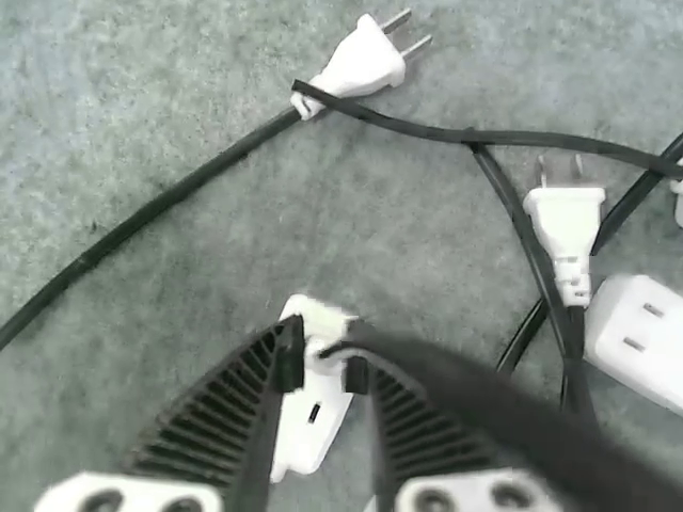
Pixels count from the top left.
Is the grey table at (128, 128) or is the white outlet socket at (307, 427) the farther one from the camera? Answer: the grey table
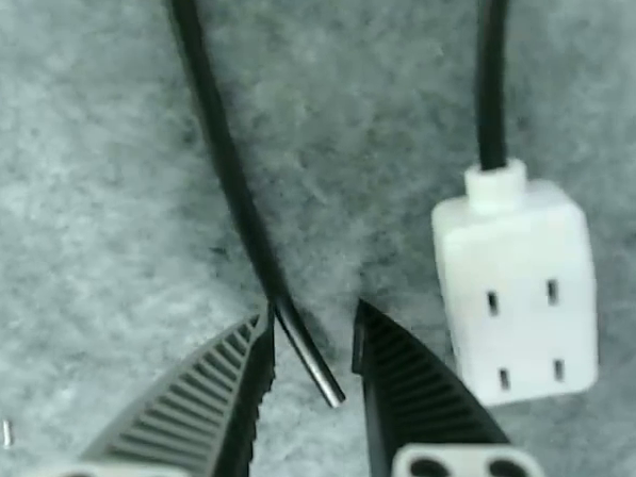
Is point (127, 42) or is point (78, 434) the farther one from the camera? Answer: point (78, 434)
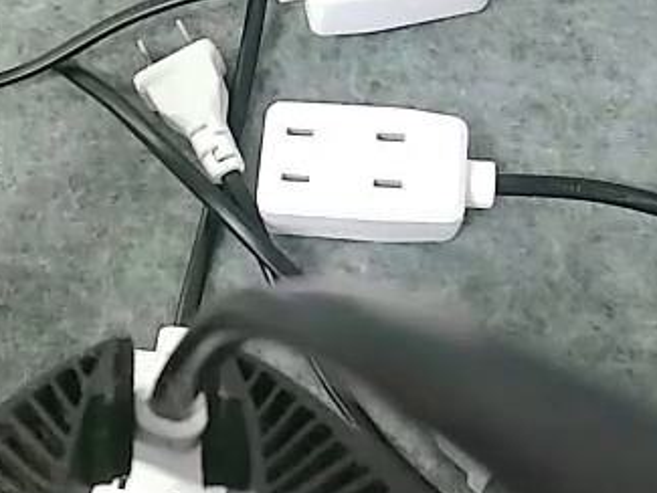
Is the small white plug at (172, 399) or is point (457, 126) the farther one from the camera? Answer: point (457, 126)
